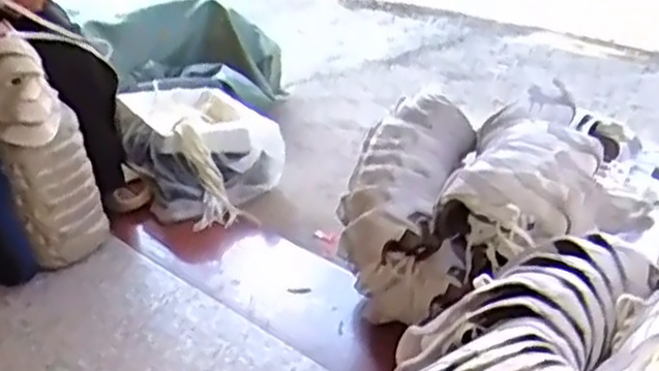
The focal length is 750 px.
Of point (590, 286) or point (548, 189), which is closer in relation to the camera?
point (590, 286)

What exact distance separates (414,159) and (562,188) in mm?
241

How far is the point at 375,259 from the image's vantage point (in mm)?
1163

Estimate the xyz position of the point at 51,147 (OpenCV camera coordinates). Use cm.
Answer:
(-50.9, -7.0, 142.0)

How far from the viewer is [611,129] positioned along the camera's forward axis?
7.301 feet

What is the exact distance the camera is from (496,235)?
108.2cm

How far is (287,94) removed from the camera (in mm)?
2492

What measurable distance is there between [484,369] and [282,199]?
3.539 ft

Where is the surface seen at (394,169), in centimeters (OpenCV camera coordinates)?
(10.2, -2.4, 116.5)

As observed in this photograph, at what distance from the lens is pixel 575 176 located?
3.823 ft

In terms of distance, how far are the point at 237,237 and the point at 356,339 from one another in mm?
465

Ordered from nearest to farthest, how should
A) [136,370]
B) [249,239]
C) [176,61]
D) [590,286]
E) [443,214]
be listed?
[590,286]
[443,214]
[136,370]
[249,239]
[176,61]

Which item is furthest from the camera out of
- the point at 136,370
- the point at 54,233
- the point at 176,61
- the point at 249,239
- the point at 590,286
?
the point at 176,61

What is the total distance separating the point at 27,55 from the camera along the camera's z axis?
1.345 metres

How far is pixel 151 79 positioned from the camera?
2.012 metres

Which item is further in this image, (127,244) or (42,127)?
(127,244)

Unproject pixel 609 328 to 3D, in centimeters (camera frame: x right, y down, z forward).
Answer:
(34.8, 17.7, 90.2)

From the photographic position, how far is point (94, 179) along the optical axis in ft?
5.023

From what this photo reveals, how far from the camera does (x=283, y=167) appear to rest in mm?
1815

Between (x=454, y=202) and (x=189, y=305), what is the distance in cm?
58.3

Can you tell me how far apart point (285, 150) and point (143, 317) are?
614 mm

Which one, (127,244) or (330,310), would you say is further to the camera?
(127,244)

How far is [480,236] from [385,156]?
21.8 centimetres
